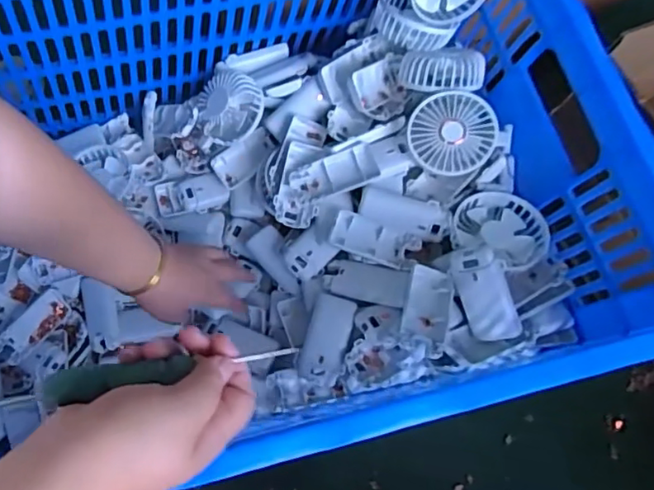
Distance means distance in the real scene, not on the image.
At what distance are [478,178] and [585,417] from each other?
40.2 cm

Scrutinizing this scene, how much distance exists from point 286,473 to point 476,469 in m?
0.242

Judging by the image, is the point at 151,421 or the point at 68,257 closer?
the point at 151,421

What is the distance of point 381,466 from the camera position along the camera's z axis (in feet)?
2.528

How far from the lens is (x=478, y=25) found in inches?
26.55

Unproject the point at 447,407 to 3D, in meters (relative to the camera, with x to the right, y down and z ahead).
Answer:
(0.078, 0.114, 0.428)

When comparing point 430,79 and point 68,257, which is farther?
point 430,79

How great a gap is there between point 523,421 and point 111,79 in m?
0.690

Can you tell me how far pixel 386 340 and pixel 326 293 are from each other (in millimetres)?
84

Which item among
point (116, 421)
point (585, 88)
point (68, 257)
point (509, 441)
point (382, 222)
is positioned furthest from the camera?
point (509, 441)

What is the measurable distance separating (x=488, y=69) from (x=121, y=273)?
0.448m

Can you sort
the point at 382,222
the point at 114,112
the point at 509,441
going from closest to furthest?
the point at 382,222, the point at 114,112, the point at 509,441

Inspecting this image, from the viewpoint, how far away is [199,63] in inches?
26.44

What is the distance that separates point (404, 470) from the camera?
773 millimetres

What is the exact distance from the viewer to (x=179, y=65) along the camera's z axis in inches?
25.87

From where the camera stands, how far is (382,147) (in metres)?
0.651

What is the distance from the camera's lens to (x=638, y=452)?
847 millimetres

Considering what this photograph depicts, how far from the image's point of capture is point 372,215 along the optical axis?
634 mm

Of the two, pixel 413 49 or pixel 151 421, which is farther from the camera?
pixel 413 49

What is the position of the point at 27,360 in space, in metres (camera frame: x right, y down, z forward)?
(-0.351, 0.137, 0.606)

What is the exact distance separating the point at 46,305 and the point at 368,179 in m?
0.399

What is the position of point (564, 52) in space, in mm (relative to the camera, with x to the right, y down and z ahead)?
(208, -178, 586)

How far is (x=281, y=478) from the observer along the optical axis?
75.3cm
